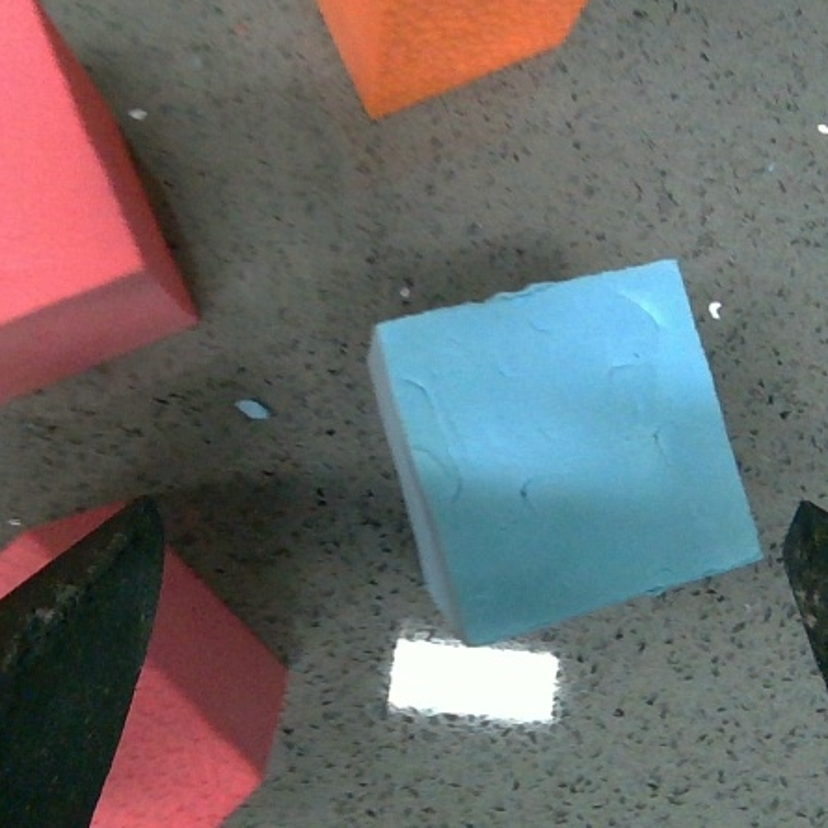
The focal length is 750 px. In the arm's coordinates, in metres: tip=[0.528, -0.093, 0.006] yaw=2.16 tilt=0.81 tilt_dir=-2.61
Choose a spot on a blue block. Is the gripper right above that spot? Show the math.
Blue block: at (555, 427)
Where the gripper would land: (445, 543)
Offset right in the picture ≈ 0.020 m
Offset up in the picture ≈ 0.021 m
Picture right, in the arm's axes = (cos(yaw), sin(yaw)) = (cos(2.16), sin(2.16)) = (-0.556, 0.831)
Picture up, in the arm's axes = (-sin(yaw), cos(yaw)) = (-0.831, -0.556)
Move = offset right * picture right + offset up * picture up = 0.020 * (-0.556, 0.831) + 0.021 * (-0.831, -0.556) = (-0.029, 0.005) m
Goal = tip + move = (0.528, -0.093) + (-0.029, 0.005) = (0.499, -0.088) m
Length of the move = sqrt((-0.029)^2 + 0.005^2) = 0.029 m
Lined up (within 0.02 m)? 0.029 >= 0.02, so no
